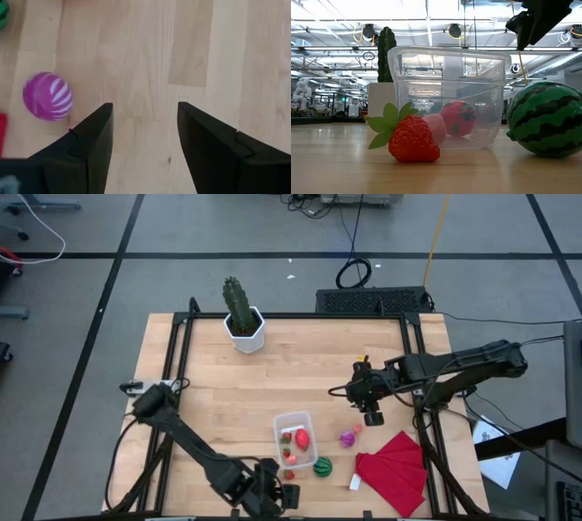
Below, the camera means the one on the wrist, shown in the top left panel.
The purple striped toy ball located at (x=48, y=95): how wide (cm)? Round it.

5 cm

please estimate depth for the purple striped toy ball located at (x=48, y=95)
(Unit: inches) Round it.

9 in

